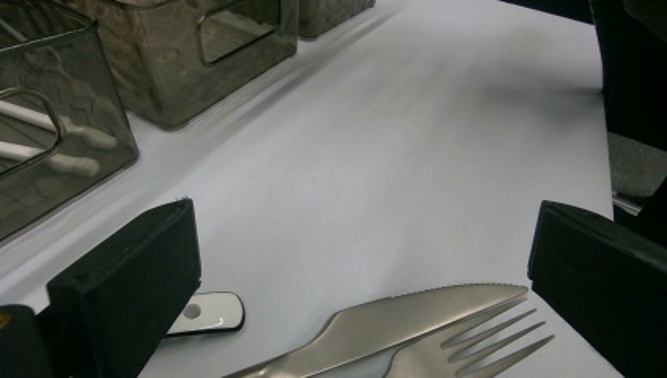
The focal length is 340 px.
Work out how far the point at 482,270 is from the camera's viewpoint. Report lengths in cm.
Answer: 17.3 cm
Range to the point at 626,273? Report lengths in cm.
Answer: 5.7 cm
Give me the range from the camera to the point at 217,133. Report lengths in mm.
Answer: 225 mm
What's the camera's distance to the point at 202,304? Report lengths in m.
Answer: 0.145 m
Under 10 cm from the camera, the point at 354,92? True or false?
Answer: false
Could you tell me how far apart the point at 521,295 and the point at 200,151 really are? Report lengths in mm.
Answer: 194 mm
